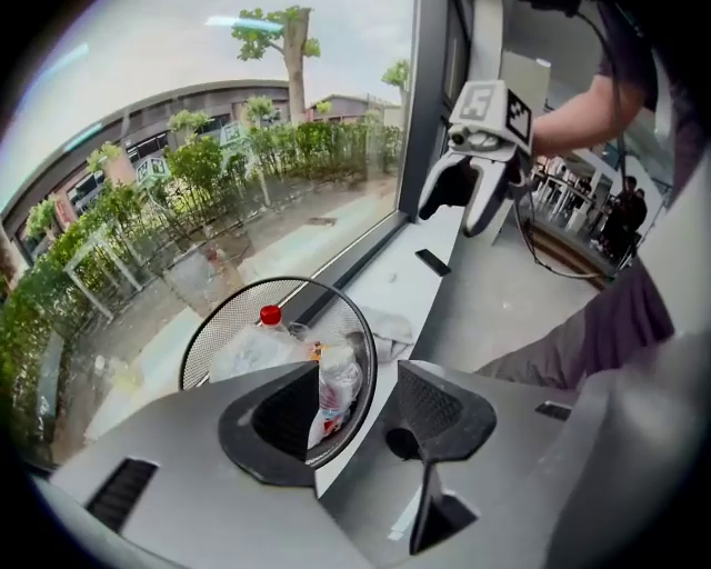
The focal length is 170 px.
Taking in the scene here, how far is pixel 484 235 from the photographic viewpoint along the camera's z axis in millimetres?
1222

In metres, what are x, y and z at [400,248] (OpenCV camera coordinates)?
(0.164, -0.135, 0.628)

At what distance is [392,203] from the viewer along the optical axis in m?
0.74

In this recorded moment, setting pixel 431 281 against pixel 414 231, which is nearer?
pixel 431 281

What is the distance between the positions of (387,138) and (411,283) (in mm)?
524

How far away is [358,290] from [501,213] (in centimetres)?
140.2

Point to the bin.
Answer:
[278, 340]

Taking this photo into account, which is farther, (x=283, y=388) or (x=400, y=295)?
(x=400, y=295)

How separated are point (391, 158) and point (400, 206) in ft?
0.73

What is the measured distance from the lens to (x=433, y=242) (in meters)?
0.65

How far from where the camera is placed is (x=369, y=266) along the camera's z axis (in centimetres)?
57.3

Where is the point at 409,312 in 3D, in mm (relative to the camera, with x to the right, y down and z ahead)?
(142, 82, 447)

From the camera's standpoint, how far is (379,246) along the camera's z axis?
0.62 meters

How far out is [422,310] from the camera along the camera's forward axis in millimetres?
451

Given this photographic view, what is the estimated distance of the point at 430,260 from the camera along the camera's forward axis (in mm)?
569

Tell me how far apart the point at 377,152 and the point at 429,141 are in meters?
0.22

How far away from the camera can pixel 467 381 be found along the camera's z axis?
61 millimetres

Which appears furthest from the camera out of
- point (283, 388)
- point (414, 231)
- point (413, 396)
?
point (414, 231)
